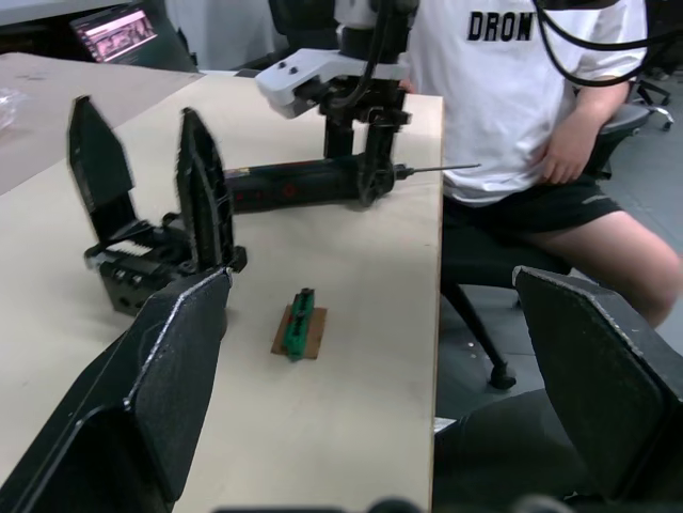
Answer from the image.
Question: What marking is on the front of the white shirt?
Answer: The shirt has dark capital letters on it, with "DROW" or something similar visible.

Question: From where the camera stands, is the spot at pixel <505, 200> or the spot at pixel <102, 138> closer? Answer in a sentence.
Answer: Looking at the spot at pixel <505, 200> and the spot at pixel <102, 138>, the camera sits closer to the spot at pixel <102, 138>.

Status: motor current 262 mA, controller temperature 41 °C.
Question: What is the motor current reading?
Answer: The motor current is 262 mA.

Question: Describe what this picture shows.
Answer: A small green object on a brown piece sits on a pale tabletop among black grippers and a robot arm holding a dark tool, with a person in a white shirt seated beside the table.

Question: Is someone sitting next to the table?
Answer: Yes, someone is sitting beside the table.

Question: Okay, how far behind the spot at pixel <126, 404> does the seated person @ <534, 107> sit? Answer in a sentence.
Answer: Relative to the camera, the seated person @ <534, 107> is deeper than the spot at pixel <126, 404> by 747 millimetres.

